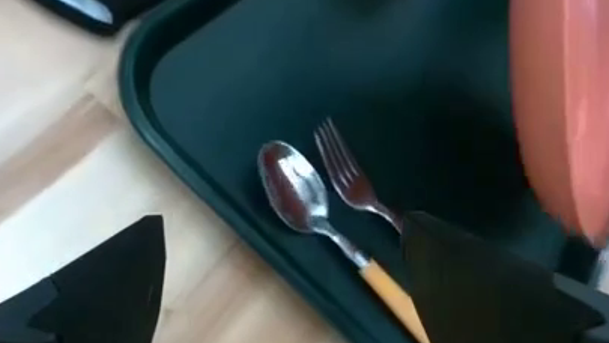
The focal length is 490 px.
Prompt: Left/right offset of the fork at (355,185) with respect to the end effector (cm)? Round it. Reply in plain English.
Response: The lateral move that lines the hand up with the fork at (355,185) is 7 cm to the right.

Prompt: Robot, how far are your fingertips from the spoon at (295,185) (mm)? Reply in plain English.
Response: From the end effector fingertips to the spoon at (295,185) it is 186 mm.

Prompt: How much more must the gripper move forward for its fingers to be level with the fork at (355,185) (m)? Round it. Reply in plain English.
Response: Moving straight along its axis, the tool tip reaches the level of the fork at (355,185) after 0.20 m.

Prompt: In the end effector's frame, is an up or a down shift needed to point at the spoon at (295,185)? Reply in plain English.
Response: To aim directly at the spoon at (295,185), the end effector must shift, in its own frame, down.

